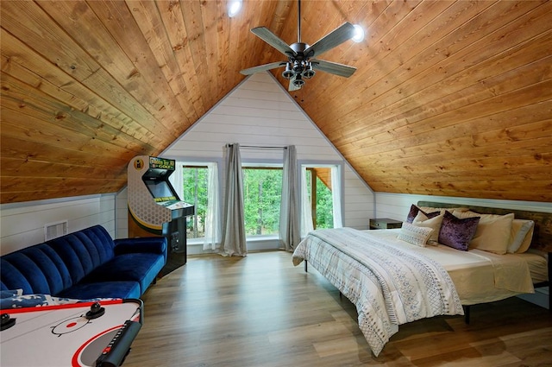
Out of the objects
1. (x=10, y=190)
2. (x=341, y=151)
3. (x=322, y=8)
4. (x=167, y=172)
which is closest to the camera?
(x=10, y=190)

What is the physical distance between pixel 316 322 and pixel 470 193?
285 cm

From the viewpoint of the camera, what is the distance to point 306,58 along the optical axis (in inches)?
81.8

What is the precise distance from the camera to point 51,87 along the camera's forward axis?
147cm

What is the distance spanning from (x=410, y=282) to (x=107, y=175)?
379 cm

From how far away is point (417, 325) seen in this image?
2406mm

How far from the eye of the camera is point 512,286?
8.00ft

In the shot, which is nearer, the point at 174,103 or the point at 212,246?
the point at 174,103

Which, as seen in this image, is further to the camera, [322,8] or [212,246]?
[212,246]

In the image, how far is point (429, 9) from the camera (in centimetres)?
191

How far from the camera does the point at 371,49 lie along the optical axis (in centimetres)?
260

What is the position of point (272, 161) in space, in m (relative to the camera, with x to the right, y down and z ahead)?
(-0.08, -0.45, 4.95)

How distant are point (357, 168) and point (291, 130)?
1.63 m

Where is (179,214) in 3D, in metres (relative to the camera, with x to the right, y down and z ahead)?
(-1.45, 0.47, 3.72)

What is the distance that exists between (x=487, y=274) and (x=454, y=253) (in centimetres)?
37

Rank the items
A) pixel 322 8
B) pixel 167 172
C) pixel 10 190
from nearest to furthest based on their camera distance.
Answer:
1. pixel 10 190
2. pixel 322 8
3. pixel 167 172

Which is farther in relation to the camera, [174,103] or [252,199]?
[252,199]

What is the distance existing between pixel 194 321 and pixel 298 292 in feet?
4.19

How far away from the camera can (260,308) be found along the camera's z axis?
2.72 meters

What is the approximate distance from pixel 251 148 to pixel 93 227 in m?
2.80

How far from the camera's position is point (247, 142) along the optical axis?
15.7ft

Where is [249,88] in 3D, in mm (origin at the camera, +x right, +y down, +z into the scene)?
(-508, -1832, 4773)

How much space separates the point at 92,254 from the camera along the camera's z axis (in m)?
2.71
